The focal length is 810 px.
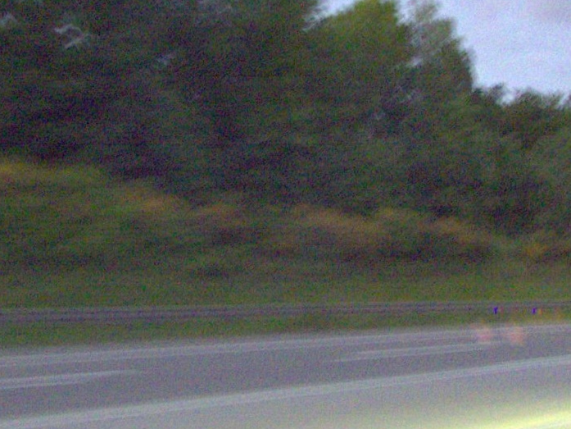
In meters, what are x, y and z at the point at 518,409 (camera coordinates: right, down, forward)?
(2.78, 2.26, 9.97)

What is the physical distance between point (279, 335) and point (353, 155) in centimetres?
2844

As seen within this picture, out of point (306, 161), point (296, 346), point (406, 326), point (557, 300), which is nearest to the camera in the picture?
point (296, 346)

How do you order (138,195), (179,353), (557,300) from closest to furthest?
(179,353) → (138,195) → (557,300)

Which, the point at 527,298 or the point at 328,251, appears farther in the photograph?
the point at 527,298

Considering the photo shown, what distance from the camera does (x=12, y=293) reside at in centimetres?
2359

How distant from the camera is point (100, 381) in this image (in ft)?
40.4

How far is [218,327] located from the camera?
23910 mm

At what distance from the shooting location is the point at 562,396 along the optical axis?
11.2 metres

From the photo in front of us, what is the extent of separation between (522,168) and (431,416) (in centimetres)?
5812

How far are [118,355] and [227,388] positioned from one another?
639 cm

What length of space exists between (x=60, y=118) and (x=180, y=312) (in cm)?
1639

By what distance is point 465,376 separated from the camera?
13.4 metres

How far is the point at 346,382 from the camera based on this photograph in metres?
12.4

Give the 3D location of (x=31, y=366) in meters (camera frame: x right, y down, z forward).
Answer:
(-4.72, 2.70, 14.60)

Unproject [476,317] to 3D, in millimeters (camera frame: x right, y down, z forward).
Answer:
(8122, 4274, 35756)

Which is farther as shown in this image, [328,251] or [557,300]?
[557,300]

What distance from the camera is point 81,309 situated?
80.6 ft

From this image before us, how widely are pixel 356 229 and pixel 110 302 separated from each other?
1578 cm

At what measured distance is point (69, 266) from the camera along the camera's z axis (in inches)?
1035

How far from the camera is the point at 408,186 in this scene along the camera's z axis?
52.8 m

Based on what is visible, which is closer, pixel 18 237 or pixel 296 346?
pixel 296 346

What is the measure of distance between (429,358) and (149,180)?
21252 millimetres
